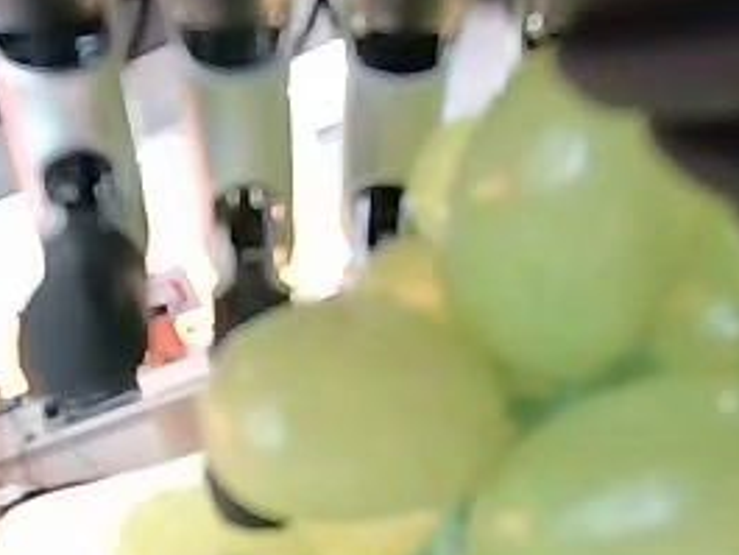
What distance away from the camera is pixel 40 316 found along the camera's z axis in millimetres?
109

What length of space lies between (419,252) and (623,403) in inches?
1.11

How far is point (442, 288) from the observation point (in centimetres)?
9.5

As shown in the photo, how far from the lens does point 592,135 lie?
85mm

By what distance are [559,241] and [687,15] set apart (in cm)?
3.1

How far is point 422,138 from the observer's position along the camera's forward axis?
0.127 meters

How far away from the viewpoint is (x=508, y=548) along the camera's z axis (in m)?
0.086

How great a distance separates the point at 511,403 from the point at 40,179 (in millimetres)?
63

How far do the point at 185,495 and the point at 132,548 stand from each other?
1.1cm

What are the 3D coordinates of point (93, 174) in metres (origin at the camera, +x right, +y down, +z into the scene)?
(-0.034, -0.013, 0.108)

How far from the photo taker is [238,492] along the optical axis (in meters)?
0.089

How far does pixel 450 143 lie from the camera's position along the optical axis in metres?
0.113

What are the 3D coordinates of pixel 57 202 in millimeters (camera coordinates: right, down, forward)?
(-39, -9, 107)

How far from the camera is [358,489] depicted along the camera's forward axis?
85mm

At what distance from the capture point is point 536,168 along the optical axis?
88mm

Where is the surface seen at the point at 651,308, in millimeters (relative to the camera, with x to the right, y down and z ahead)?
(30, 4, 96)
